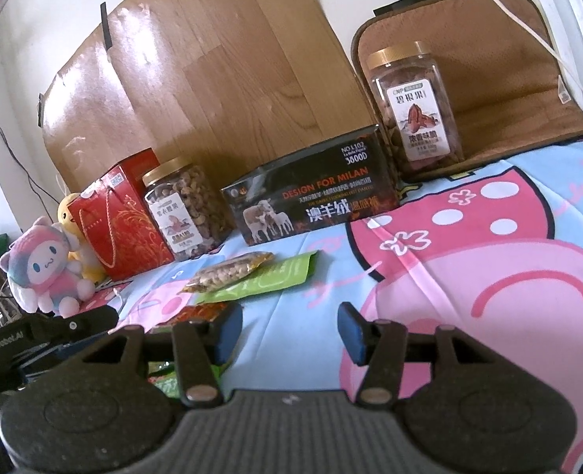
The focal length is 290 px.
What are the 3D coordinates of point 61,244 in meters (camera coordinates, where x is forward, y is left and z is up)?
(0.467, 0.470, -0.015)

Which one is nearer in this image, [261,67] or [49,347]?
[49,347]

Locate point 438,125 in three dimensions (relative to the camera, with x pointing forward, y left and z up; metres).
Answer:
(0.303, -0.177, 0.134)

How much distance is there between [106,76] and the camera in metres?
0.465

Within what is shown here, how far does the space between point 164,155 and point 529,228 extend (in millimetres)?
586

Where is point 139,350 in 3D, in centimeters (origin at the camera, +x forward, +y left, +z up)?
(7.1, 4.3, -3.2)

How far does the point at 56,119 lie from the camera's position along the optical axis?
20.85 inches

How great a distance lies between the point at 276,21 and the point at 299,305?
1.401ft

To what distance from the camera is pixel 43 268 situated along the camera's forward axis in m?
0.408

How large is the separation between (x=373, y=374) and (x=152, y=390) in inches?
2.04

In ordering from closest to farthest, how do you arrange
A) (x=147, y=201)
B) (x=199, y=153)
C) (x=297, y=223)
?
1. (x=297, y=223)
2. (x=147, y=201)
3. (x=199, y=153)

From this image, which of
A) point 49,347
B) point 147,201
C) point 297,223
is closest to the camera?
point 49,347

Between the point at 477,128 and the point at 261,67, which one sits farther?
the point at 261,67

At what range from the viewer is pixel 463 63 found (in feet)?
1.091

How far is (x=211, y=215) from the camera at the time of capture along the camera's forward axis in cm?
45.4

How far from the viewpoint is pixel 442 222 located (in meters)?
0.225

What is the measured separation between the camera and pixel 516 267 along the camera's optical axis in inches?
5.58

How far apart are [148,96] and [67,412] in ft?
1.918

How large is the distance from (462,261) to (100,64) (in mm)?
709

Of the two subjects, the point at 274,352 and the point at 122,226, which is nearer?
the point at 274,352

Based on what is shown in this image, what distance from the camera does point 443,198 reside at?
262 millimetres

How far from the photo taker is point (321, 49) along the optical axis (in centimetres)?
39.2

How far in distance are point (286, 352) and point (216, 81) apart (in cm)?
45.1
